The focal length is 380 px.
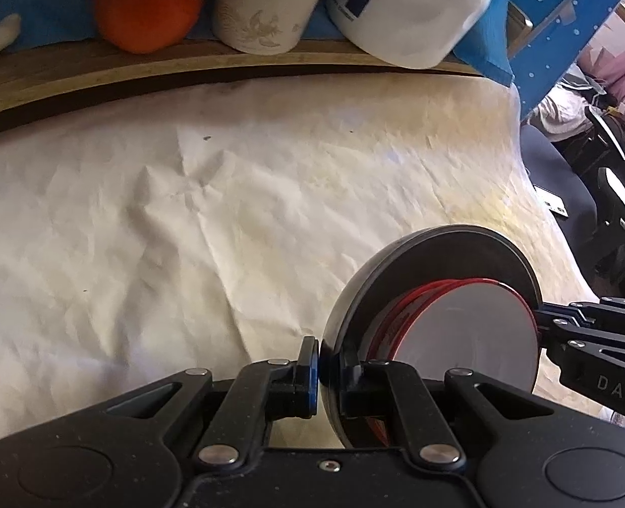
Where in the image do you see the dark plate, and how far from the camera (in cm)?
(432,256), 15.0 cm

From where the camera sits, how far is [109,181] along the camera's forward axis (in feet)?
0.733

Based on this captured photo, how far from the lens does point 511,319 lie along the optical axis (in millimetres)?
151

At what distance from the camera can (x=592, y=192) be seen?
1071 millimetres

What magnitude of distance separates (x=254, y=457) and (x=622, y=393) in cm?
13.6

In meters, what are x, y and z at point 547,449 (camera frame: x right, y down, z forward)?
(0.043, 0.036, 0.053)

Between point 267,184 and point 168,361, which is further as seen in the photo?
point 267,184

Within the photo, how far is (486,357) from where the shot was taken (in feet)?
0.488

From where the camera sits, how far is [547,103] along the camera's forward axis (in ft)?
4.191

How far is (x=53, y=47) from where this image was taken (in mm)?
174

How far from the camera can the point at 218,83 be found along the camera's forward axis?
264mm

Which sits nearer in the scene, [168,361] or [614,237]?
[168,361]

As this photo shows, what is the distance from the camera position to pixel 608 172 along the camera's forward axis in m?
0.610

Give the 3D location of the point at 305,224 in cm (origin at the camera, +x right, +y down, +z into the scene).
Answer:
(-0.5, -2.0, 25.9)

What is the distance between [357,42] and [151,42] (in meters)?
0.153

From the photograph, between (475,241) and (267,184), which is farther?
(267,184)

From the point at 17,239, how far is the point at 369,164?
0.270m

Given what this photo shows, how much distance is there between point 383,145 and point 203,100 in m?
0.155
